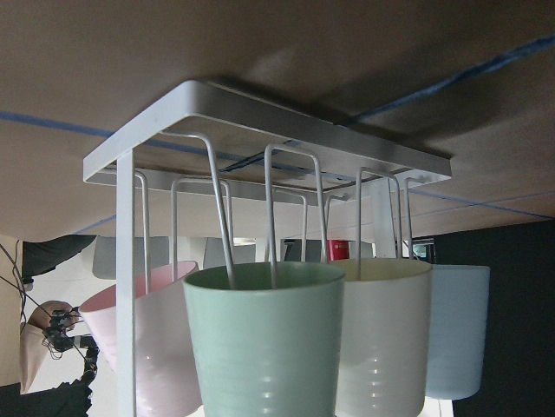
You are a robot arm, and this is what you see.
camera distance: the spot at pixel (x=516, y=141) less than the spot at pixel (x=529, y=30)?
No
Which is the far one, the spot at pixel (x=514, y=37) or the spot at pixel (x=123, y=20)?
The spot at pixel (x=514, y=37)
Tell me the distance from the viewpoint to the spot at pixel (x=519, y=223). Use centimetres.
85.1 cm
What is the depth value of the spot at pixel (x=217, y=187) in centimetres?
19.6 cm
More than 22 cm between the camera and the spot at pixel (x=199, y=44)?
No
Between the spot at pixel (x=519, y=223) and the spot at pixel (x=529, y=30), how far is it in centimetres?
82.8 cm
